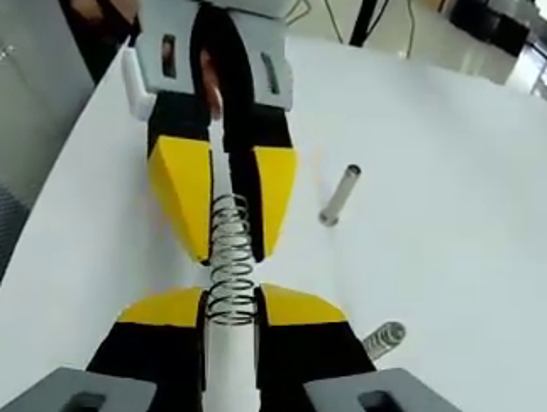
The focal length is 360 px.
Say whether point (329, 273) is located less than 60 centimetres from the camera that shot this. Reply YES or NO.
YES
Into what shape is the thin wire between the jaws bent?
A coil
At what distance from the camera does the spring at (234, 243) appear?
13.8 centimetres
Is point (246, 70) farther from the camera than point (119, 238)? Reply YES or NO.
NO
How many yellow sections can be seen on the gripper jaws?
Four
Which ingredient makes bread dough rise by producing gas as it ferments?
Yeast
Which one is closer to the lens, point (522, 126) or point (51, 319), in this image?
Point (51, 319)
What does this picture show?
Black, yellow and grey gripper jaws meet around a metal spring above a white table, with small metal parts lying to the right.
